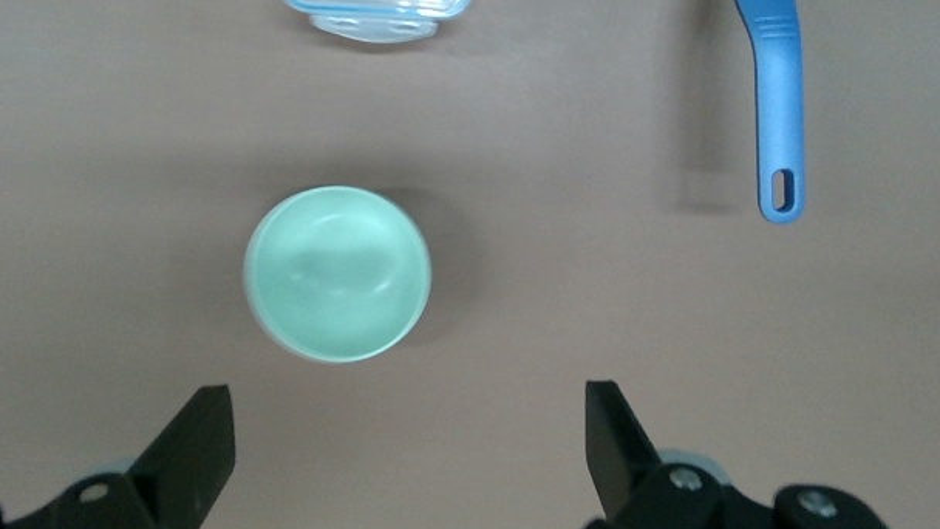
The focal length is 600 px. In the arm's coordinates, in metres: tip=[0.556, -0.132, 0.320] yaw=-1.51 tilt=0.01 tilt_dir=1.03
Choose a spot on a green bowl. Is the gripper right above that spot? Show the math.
Green bowl: pixel (339, 274)
Where the gripper would land: (436, 205)
Gap right in the picture ≈ -0.079 m
Gap up in the picture ≈ -0.054 m
Picture right, in the arm's axes = (cos(yaw), sin(yaw)) = (cos(-1.51), sin(-1.51)) = (0.061, -0.998)
Picture up, in the arm's axes = (-sin(yaw), cos(yaw)) = (0.998, 0.061)
Move = gap right · picture right + gap up · picture up = -0.079 · (0.061, -0.998) + (-0.054) · (0.998, 0.061) = (-0.059, 0.076) m
Target = tip + move = (0.556, -0.132) + (-0.059, 0.076) = (0.497, -0.056) m
Length of the move = √((-0.059)² + 0.076²) = 0.096 m
Lined up (within 0.02 m)? 0.096 ≥ 0.02, so no
